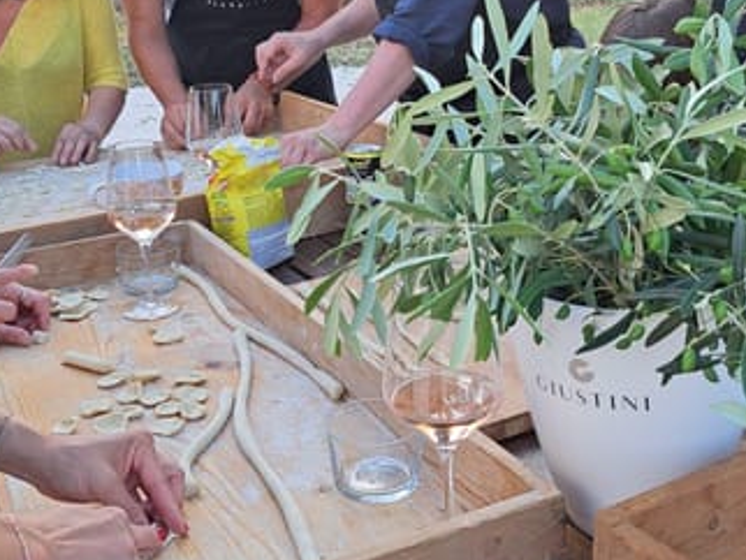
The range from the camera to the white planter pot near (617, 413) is 109.5 centimeters.
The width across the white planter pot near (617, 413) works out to 18.8 centimeters.
